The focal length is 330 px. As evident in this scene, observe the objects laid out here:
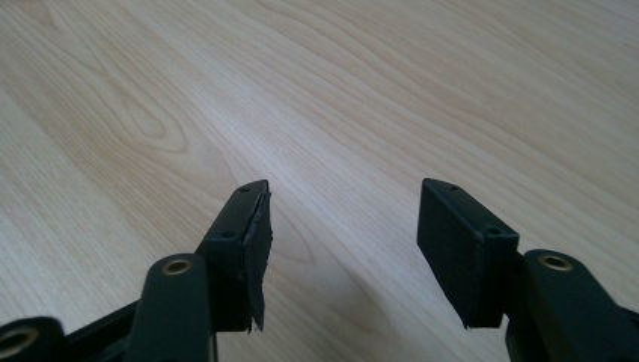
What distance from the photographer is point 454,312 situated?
0.123 meters

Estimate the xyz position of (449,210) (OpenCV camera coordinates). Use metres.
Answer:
(0.032, 0.007, 0.080)

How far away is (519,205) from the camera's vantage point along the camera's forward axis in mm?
154

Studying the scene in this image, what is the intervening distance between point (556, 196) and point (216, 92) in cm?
17.8

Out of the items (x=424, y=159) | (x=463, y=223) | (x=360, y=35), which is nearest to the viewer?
(x=463, y=223)

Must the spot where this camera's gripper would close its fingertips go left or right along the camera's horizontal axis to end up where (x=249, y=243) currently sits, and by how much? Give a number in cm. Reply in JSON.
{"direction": "left", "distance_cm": 2.4}

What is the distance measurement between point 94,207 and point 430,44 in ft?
0.689

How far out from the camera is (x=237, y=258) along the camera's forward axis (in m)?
0.067

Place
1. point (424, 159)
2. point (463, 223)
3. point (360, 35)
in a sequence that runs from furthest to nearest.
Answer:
point (360, 35), point (424, 159), point (463, 223)

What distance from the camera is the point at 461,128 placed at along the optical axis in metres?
0.177

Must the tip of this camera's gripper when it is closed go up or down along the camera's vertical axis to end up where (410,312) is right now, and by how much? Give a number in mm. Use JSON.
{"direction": "down", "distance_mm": 43}

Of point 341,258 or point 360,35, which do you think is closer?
point 341,258

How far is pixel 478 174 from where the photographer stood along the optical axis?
0.529ft

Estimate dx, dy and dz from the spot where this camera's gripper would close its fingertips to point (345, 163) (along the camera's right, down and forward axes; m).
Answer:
(0.004, -0.015, 0.042)

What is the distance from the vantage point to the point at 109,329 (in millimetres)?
60

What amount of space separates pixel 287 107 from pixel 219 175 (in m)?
0.052

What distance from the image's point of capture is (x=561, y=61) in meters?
0.225

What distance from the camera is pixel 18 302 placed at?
4.24 inches

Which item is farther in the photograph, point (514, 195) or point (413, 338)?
point (514, 195)

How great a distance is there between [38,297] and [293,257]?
0.086 m

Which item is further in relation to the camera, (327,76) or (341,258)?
(327,76)

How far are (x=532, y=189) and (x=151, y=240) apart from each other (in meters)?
0.174

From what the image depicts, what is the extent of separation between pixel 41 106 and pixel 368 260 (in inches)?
6.44

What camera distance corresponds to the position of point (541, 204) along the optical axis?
15.6 cm

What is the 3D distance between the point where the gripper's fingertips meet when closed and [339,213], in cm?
2.9

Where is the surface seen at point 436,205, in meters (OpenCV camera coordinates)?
(0.031, 0.007, 0.087)

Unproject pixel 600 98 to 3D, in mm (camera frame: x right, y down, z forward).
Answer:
(179, -52, 207)
